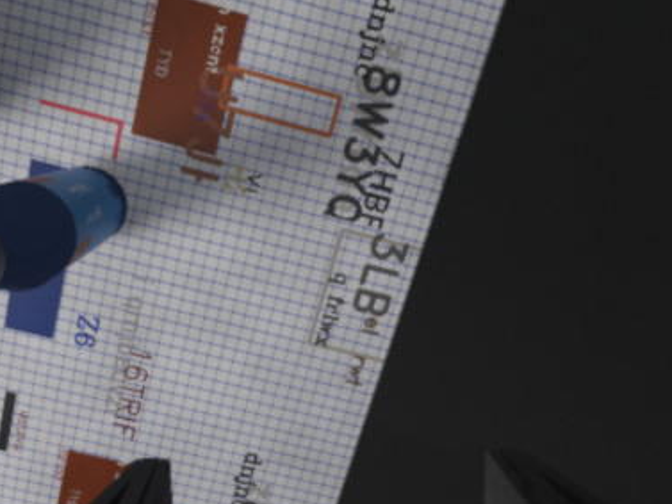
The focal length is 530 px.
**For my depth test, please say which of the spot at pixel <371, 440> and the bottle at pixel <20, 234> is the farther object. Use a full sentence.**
Depth comparison of the spot at pixel <371, 440> and the bottle at pixel <20, 234>: the farther is the spot at pixel <371, 440>.

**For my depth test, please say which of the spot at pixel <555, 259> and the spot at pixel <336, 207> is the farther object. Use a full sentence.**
Depth comparison of the spot at pixel <555, 259> and the spot at pixel <336, 207>: the farther is the spot at pixel <555, 259>.

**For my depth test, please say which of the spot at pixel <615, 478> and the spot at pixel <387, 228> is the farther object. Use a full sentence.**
Depth comparison of the spot at pixel <615, 478> and the spot at pixel <387, 228>: the farther is the spot at pixel <615, 478>.

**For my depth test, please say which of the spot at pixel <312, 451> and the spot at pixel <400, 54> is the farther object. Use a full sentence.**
Depth comparison of the spot at pixel <312, 451> and the spot at pixel <400, 54>: the farther is the spot at pixel <312, 451>.

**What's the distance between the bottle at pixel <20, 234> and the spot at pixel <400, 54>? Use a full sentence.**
Taking depth into account, the bottle at pixel <20, 234> and the spot at pixel <400, 54> are 245 millimetres apart.

